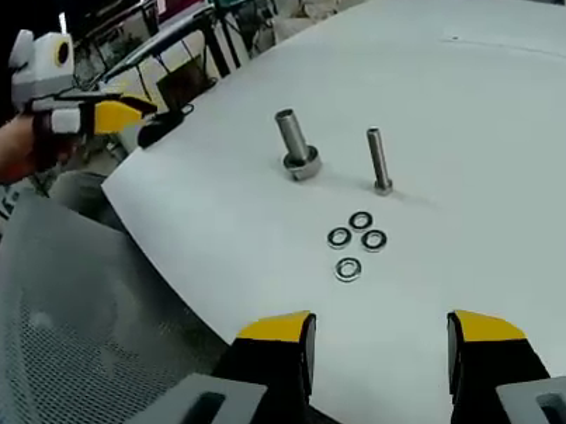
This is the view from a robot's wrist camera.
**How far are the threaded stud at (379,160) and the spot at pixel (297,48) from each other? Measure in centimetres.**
Approximately 55.0 cm.

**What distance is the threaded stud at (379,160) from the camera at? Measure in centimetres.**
About 21.6 cm.

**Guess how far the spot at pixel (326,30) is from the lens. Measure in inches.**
I'd estimate 27.6 in.

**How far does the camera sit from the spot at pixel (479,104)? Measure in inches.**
Looks like 10.5 in.

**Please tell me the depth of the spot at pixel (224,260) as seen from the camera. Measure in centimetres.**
Close to 26.0 cm.

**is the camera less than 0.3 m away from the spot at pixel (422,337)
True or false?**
True.

